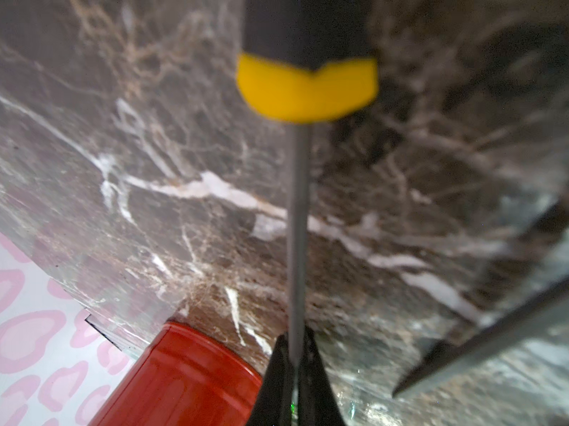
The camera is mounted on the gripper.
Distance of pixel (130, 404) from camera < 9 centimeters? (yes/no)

no

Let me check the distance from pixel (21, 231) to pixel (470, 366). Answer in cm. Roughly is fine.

29

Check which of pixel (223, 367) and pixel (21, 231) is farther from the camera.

pixel (21, 231)

